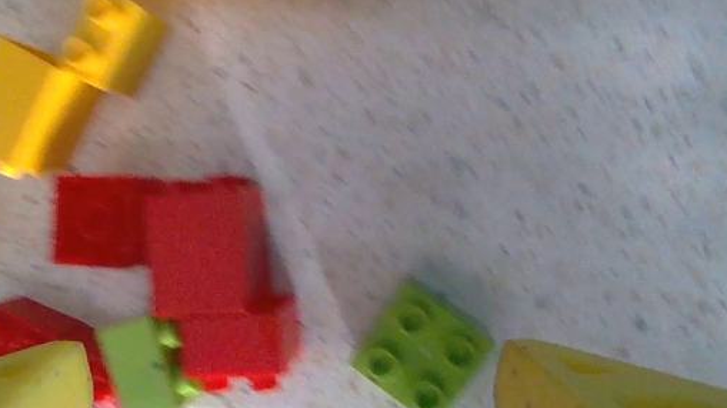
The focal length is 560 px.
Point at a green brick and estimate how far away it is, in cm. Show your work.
Location: (422, 351)
Edges: (379, 318), (468, 383)
Span in the image = √((468 - 379)² + (383 - 318)²) = 110 px
Physical span ≈ 3.1 cm
Distance = focal length · physical span / span in the image = 560 · 3.1 / 110 = 15.8 cm
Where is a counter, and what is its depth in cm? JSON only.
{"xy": [539, 100], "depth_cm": 18.0}
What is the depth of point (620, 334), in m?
0.171
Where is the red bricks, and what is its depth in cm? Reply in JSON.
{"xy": [203, 243], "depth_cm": 17.2}
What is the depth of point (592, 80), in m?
0.177
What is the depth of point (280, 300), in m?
0.185
